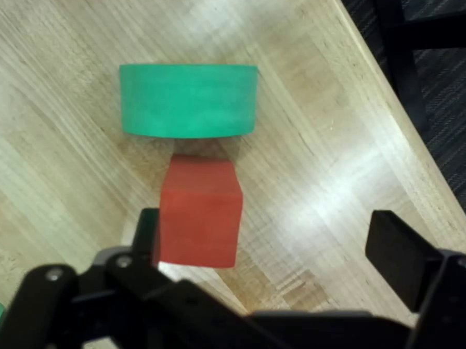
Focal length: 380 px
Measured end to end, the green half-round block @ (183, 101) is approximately 75 millimetres.
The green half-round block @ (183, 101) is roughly 36 millimetres across.
